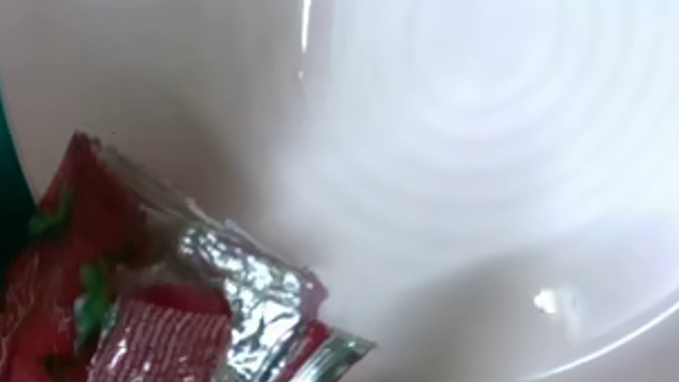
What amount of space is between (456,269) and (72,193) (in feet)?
0.28

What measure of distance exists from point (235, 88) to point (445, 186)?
0.05 metres

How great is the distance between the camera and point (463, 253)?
16.6 cm

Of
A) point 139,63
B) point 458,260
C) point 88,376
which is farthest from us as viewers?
point 458,260

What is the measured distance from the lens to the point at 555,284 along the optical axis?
17.2cm

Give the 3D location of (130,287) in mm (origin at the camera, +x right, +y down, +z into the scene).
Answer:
(-34, 15, 113)

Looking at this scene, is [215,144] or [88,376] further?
[215,144]

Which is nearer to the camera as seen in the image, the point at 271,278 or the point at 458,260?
the point at 271,278

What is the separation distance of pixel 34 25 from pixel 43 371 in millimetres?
66

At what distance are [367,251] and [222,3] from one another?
0.200 feet

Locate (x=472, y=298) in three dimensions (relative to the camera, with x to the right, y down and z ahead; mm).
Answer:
(30, 25, 169)

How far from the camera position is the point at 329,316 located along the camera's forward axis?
0.538 ft

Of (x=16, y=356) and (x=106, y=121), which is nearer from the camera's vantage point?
(x=16, y=356)

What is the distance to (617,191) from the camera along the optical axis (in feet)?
0.55

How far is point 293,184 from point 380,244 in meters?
0.02

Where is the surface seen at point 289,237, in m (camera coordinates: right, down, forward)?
(-0.011, 0.010, 0.158)

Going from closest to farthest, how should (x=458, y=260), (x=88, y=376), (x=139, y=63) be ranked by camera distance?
(x=88, y=376), (x=139, y=63), (x=458, y=260)

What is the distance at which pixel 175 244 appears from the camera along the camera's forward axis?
116 millimetres

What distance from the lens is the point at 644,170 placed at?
0.17 metres

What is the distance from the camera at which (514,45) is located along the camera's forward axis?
0.16 m

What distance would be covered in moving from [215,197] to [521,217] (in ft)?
0.22

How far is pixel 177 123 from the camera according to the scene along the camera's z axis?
0.15m

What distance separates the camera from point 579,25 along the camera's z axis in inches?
6.28
